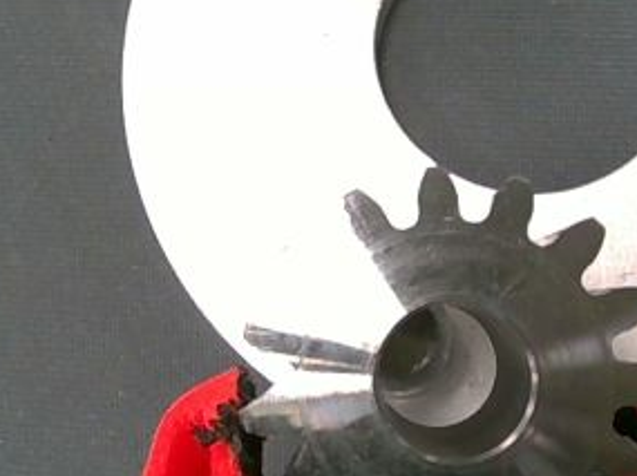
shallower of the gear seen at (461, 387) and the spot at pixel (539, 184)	The gear seen at (461, 387)
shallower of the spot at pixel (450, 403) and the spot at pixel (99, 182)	The spot at pixel (450, 403)
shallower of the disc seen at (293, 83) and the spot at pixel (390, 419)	The spot at pixel (390, 419)
